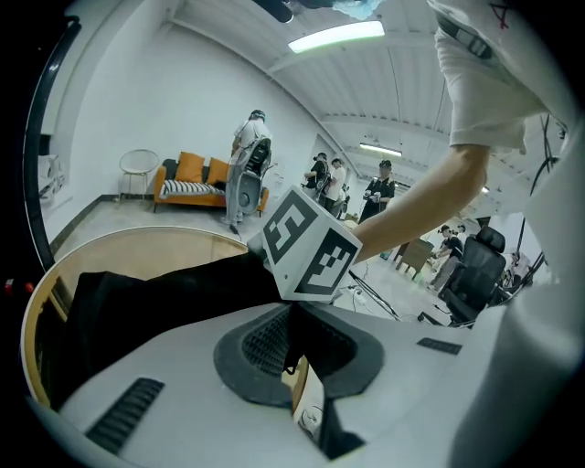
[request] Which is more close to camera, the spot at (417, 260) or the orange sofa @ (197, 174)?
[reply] The orange sofa @ (197, 174) is in front.
